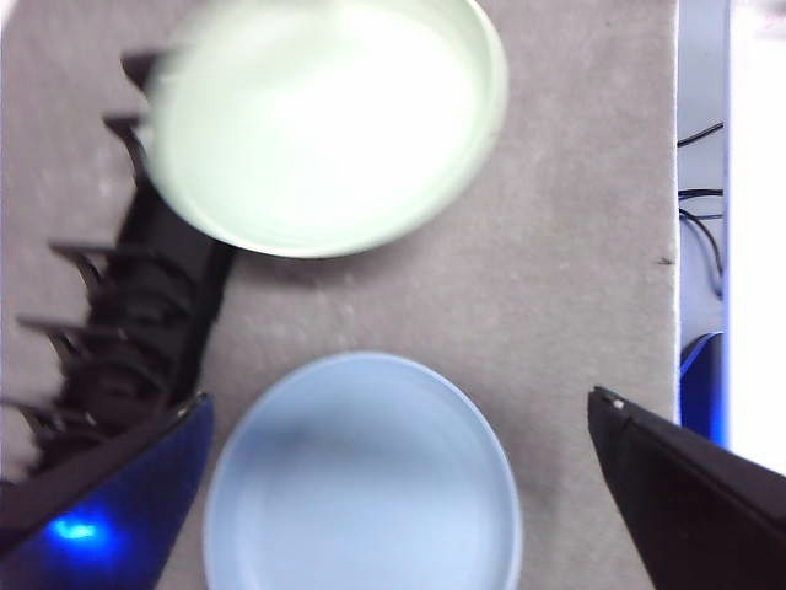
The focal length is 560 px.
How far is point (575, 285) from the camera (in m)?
0.37
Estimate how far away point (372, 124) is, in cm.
37.3
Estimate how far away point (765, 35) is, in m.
0.39
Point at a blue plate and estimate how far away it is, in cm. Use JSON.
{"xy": [361, 479], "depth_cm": 36.3}
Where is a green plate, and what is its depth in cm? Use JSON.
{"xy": [321, 117], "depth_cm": 37.6}
